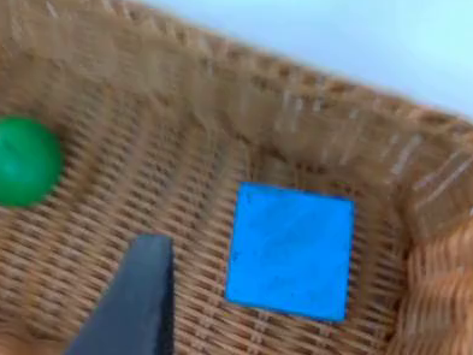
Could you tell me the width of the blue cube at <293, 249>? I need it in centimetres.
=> 4.9
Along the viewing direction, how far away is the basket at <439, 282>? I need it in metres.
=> 0.334
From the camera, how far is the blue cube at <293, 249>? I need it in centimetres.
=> 30.3
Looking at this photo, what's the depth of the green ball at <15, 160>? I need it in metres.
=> 0.334
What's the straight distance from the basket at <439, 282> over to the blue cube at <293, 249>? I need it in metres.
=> 0.080
